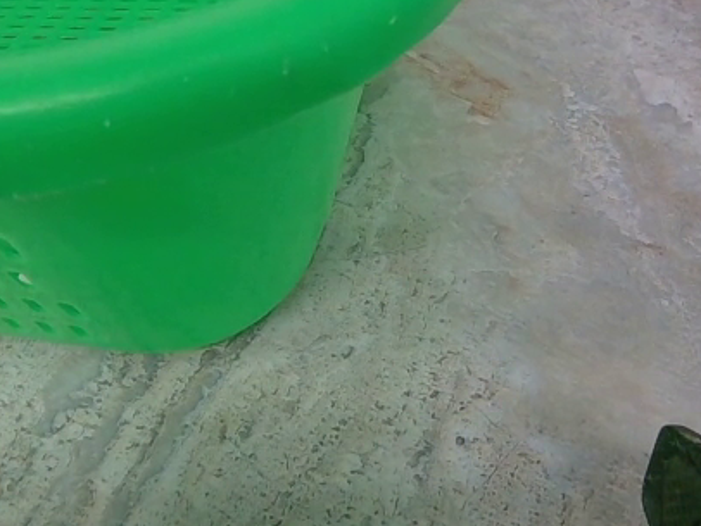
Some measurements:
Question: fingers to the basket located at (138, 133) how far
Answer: 57 mm.

